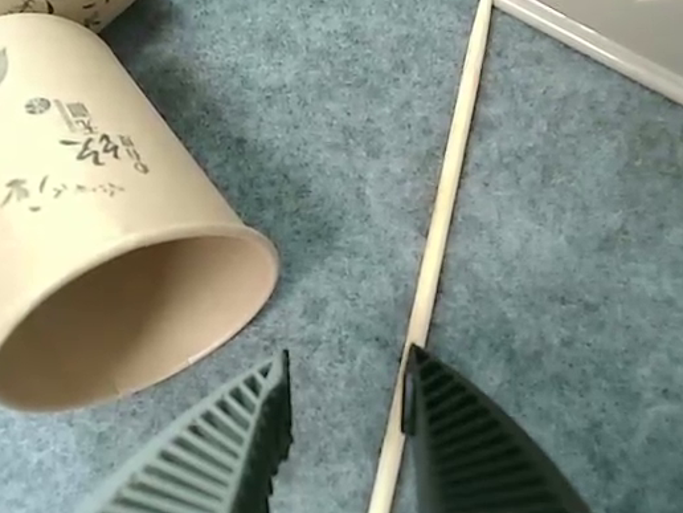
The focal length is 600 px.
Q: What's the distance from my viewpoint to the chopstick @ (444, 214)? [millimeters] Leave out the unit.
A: 157
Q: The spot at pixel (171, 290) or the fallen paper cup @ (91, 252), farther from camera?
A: spot at pixel (171, 290)
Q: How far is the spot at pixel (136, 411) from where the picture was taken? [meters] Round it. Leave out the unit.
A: 0.16
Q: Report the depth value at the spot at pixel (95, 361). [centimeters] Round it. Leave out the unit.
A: 15
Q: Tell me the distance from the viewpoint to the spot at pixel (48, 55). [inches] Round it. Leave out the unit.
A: 5
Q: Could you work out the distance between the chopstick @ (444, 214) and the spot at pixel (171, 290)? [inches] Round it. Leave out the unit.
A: 3
